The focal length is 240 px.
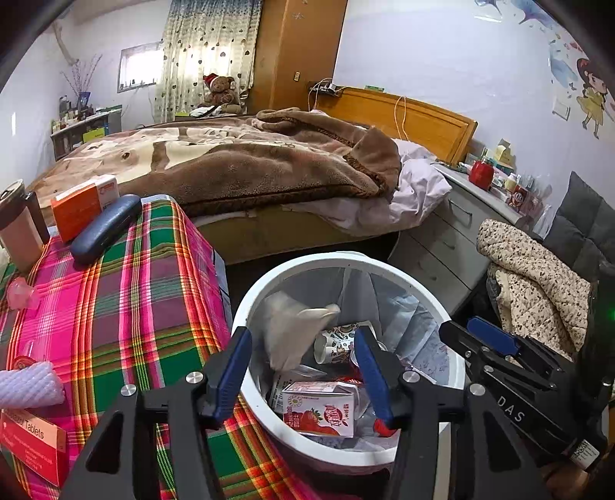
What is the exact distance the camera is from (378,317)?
323mm

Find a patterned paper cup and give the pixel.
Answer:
(334, 342)

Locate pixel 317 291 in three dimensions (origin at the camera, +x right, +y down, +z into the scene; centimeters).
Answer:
(1.6, 2.7, 29.9)

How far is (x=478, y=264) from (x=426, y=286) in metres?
0.25

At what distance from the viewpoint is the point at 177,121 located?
1.30 meters

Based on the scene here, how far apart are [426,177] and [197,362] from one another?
2.413 ft

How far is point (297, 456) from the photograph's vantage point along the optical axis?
0.15 metres

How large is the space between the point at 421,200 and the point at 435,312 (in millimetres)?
514

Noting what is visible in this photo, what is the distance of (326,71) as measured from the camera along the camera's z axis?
1523 mm

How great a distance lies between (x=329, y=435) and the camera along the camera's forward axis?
0.18 meters

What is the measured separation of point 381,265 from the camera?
0.29 metres

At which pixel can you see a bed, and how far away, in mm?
[238, 165], 556 mm

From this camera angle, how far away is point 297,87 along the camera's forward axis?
155.4 cm

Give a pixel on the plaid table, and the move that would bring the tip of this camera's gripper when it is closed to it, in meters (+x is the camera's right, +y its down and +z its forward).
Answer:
(127, 308), offset (-0.179, 0.004, 0.057)

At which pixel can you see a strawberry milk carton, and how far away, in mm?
(319, 412), 195 mm

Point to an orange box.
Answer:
[83, 206]

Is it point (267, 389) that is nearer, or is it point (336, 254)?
point (267, 389)

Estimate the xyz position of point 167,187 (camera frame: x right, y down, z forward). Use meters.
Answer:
(-0.330, -0.198, 0.477)

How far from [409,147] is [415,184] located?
34.9 centimetres

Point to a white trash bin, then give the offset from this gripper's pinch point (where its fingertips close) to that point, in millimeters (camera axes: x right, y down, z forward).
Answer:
(246, 304), offset (-55, -2, 88)

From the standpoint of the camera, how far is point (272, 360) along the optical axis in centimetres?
23.6

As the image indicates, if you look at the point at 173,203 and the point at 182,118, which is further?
the point at 182,118

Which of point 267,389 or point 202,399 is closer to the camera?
point 202,399
